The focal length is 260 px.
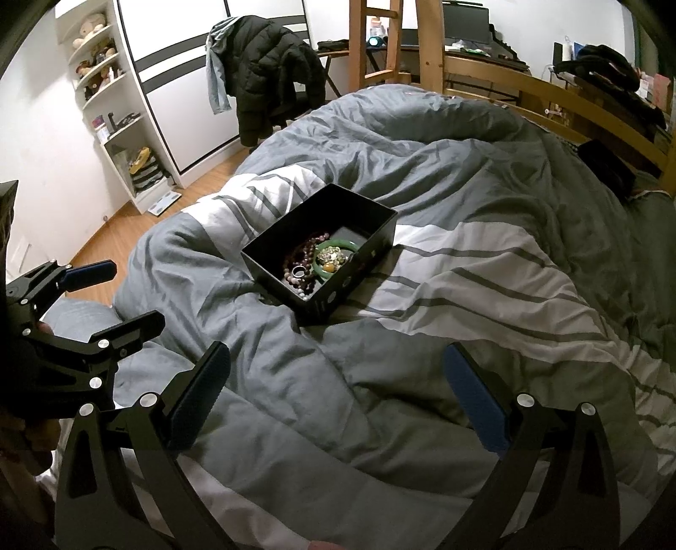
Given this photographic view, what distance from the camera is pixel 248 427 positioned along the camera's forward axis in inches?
6.69

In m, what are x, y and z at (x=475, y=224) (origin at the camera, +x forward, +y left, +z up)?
(0.314, -0.186, 0.067)

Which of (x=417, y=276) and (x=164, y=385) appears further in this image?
(x=417, y=276)

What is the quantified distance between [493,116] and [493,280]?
1.417 ft

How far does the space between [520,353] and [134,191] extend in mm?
2463

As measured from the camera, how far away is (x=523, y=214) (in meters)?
0.31

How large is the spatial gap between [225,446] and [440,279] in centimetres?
27.4

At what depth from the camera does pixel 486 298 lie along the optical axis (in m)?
0.27

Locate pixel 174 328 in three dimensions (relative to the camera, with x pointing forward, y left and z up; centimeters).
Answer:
(23.8, 17.6, -5.9)

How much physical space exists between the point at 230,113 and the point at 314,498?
2.44 metres

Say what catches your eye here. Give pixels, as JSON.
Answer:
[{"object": "bangle", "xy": [324, 250]}]

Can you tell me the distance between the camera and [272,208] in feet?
1.14

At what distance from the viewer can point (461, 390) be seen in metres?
0.09

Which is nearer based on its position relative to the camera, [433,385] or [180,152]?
[433,385]

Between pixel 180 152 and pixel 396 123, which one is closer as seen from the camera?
pixel 396 123

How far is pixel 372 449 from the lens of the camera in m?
0.18

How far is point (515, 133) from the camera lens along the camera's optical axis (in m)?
0.43

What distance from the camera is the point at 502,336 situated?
0.813 feet
